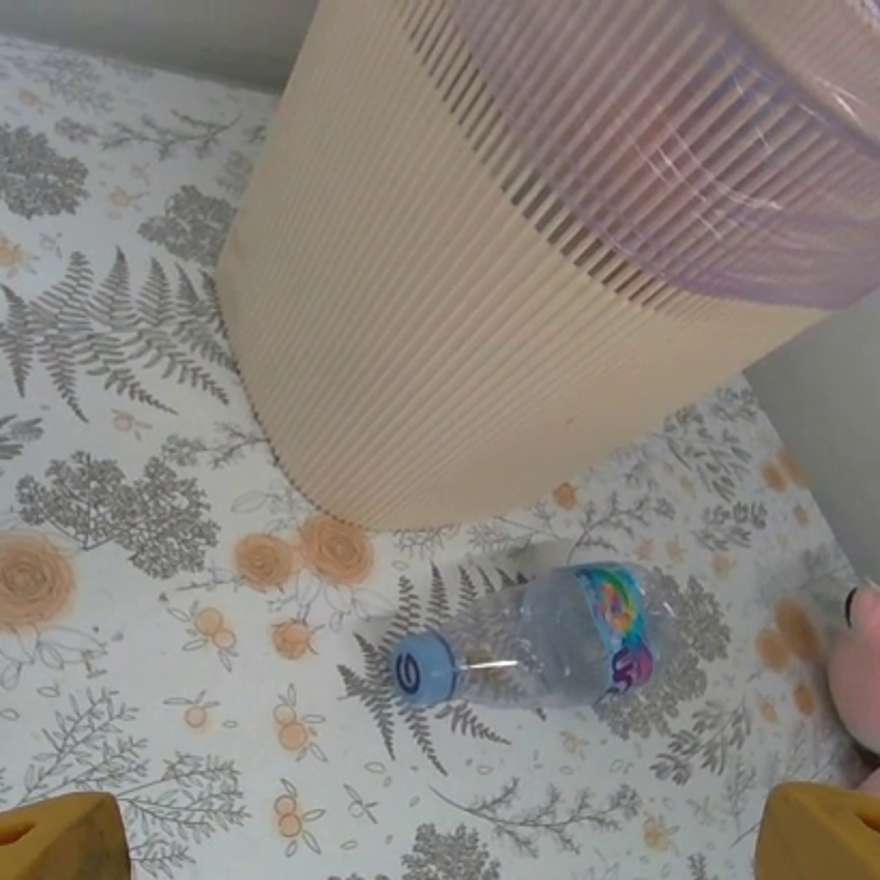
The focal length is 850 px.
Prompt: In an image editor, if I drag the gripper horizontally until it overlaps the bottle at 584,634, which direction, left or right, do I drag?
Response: Right

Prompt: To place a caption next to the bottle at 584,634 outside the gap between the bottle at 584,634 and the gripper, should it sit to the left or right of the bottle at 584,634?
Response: Right

